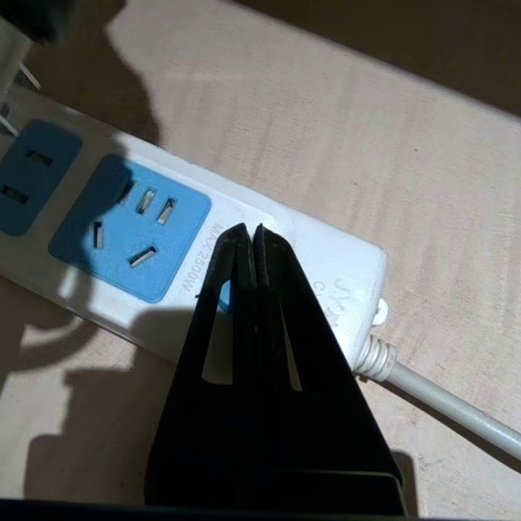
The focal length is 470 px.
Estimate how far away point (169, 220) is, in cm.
13.2
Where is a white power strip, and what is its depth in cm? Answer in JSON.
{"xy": [341, 261], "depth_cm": 13.2}
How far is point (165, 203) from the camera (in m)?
0.134
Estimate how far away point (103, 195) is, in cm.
13.5
